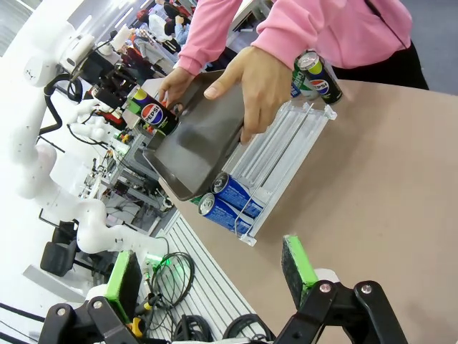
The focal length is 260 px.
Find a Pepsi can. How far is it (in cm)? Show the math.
Pixel: (226, 188)
Opposite edges: (231, 204), (244, 186)
Size in pixels = √((244 − 231)² + (204 − 186)²) = 22 px
True size ≈ 4.8 cm
Distance = focal length × true size / size in pixels = 260 × 4.8 / 22 = 56.7 cm
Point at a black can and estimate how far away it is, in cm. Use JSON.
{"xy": [310, 64], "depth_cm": 54.4}
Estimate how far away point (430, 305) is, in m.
0.267
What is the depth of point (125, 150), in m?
2.466
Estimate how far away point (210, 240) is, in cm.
70.2
